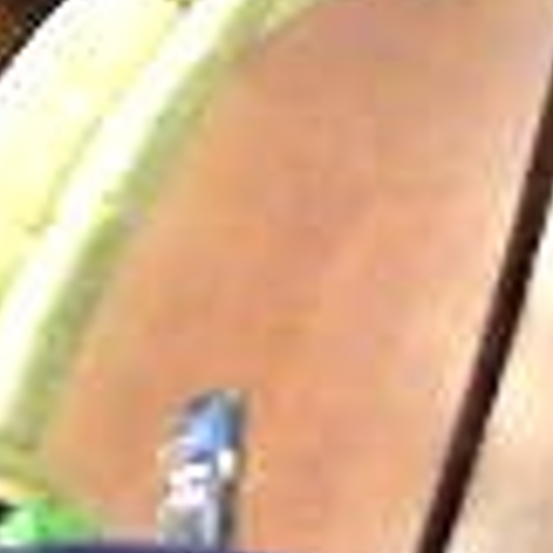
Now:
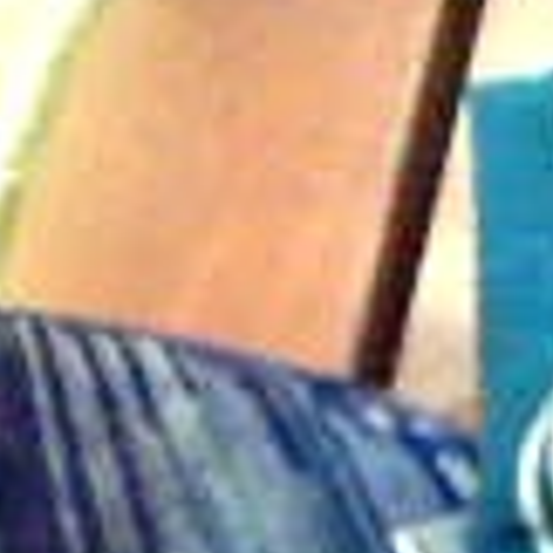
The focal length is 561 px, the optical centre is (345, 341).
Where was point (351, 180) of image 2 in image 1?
[492, 178]
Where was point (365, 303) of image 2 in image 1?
[506, 250]
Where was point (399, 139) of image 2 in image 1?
[527, 151]
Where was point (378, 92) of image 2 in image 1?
[510, 123]
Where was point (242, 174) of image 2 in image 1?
[396, 180]
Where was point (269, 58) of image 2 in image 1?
[415, 103]
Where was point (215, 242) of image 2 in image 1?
[372, 227]
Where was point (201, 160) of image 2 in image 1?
[355, 174]
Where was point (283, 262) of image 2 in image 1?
[437, 233]
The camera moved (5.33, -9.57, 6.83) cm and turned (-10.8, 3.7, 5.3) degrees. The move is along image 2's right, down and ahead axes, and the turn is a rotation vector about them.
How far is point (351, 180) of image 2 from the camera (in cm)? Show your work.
Match in image 1: (492, 178)
Lens distortion: too large to triangulate
Estimated depth ~ 23.4 cm
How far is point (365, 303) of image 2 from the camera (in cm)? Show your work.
Match in image 1: (506, 250)
Lens distortion: too large to triangulate
Estimated depth ~ 21.3 cm
